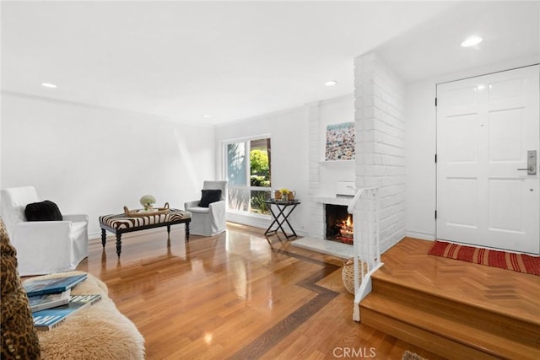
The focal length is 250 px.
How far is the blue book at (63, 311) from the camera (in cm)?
112.1
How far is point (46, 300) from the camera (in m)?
1.186
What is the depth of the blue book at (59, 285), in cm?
132.7
